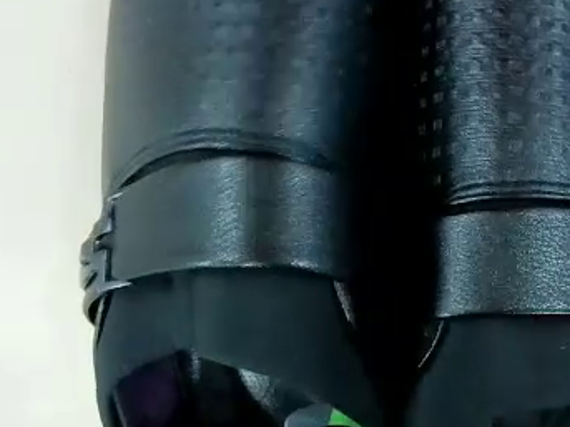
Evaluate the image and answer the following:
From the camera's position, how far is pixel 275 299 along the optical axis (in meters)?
0.105

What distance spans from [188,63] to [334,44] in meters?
0.030

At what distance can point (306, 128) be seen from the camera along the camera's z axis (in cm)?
11.4

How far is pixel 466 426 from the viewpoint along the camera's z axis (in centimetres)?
9.5

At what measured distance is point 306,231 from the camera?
0.355 feet

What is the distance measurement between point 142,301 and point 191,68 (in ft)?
0.154

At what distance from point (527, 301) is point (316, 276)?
0.038 m

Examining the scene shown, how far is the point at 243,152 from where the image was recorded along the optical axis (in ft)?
0.368

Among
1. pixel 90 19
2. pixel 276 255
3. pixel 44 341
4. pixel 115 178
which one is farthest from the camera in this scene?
pixel 44 341

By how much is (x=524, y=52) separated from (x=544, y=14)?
0.42 inches

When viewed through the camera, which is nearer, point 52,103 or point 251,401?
point 251,401

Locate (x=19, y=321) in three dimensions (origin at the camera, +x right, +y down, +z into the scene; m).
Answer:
(-0.115, 0.046, 0.241)

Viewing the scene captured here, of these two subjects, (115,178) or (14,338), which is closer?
(115,178)

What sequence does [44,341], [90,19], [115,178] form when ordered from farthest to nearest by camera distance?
1. [44,341]
2. [90,19]
3. [115,178]

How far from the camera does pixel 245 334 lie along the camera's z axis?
104 mm

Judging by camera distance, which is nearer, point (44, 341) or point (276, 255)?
point (276, 255)

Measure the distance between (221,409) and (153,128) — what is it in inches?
2.25

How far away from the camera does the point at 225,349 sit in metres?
0.104

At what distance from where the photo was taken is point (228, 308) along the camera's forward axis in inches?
4.15

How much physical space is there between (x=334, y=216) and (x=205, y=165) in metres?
0.026

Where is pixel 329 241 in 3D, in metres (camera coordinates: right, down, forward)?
(0.008, 0.005, 0.109)

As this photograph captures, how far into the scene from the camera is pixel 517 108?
11.5 centimetres

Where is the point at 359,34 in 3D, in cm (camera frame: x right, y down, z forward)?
(1.5, -3.8, 12.2)
